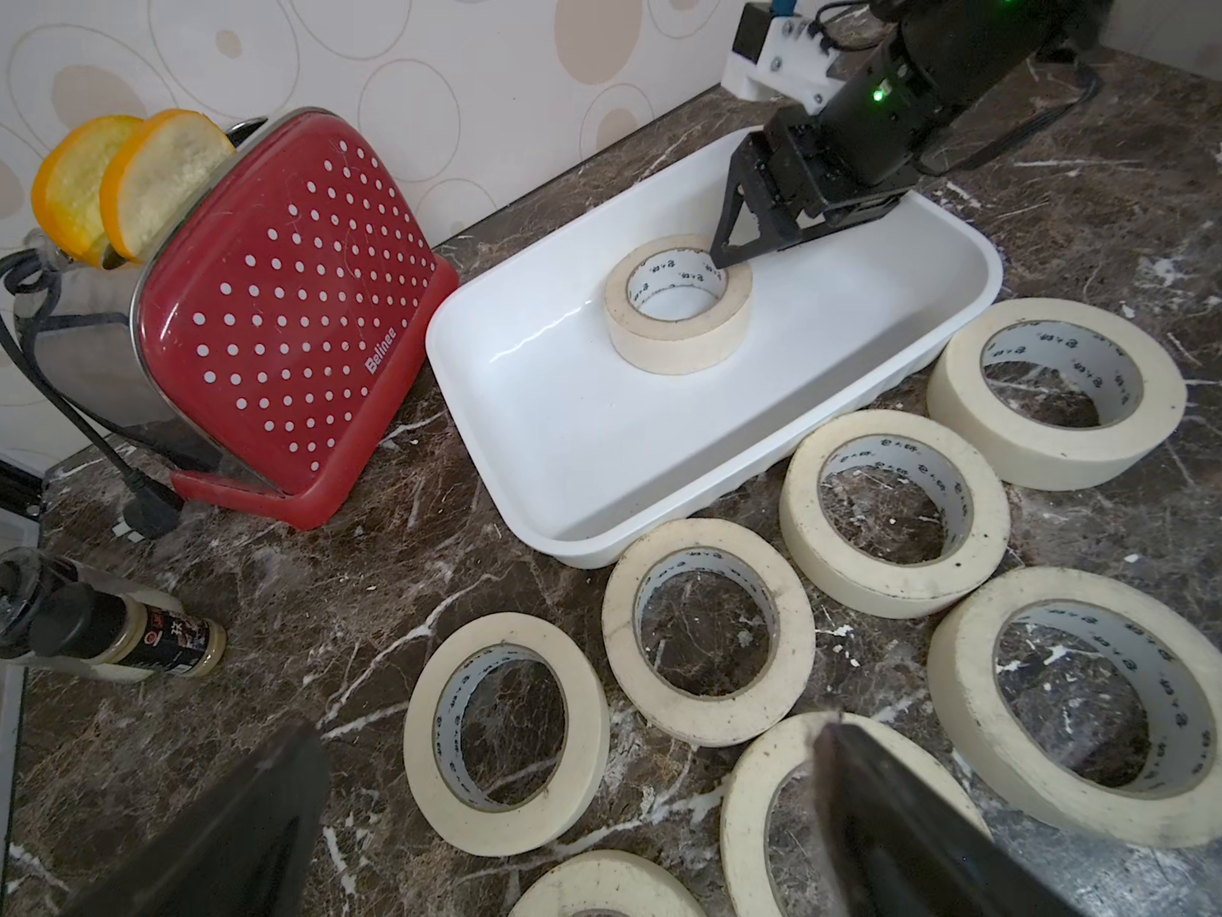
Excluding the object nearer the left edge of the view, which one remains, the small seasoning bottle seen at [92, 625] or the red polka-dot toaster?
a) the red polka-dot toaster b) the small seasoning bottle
a
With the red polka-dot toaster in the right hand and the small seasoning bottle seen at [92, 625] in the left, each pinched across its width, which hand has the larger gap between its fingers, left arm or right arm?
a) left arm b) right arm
b
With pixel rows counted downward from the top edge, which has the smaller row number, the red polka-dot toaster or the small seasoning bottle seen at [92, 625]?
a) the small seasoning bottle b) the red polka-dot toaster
b
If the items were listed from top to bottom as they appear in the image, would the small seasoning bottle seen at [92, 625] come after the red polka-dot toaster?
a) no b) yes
b
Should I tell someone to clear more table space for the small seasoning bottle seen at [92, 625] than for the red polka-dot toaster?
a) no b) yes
a
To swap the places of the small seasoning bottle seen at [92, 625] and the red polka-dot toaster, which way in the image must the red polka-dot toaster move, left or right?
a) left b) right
a
